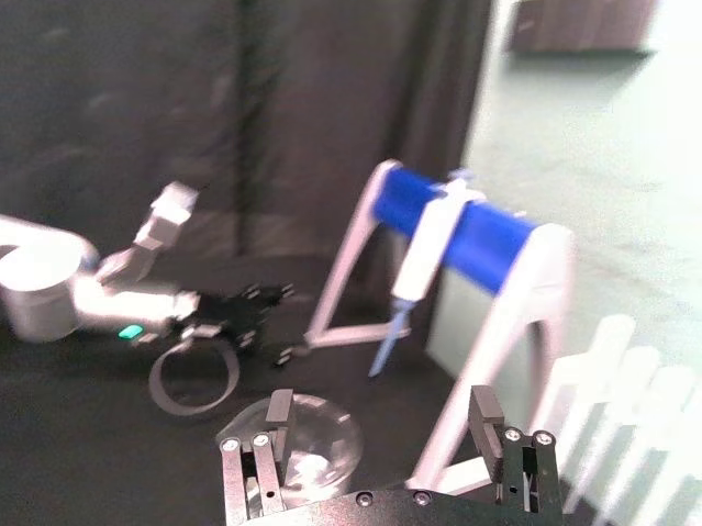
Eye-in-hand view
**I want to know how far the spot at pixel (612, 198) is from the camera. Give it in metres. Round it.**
Approx. 0.69 m.

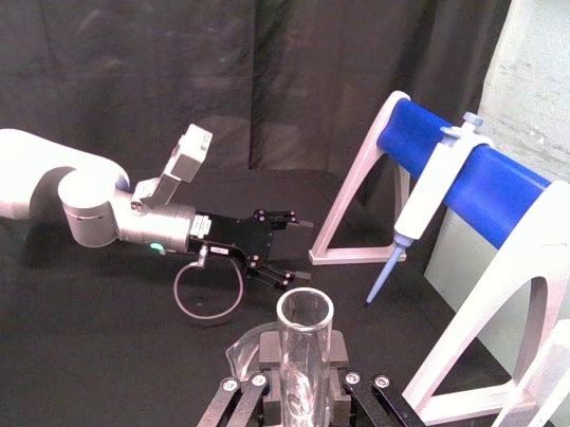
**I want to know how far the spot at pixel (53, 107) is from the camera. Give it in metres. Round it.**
Approx. 0.78 m.

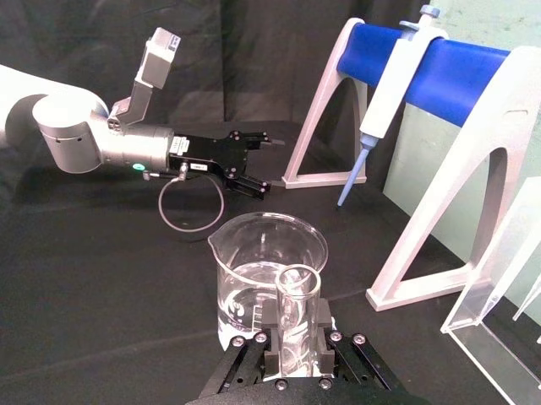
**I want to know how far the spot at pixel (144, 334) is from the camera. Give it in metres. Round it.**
Approx. 0.33 m.

